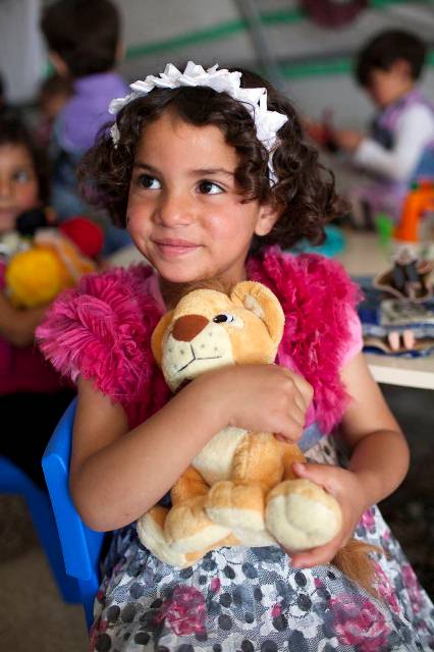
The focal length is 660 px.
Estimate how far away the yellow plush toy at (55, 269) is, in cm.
121.5
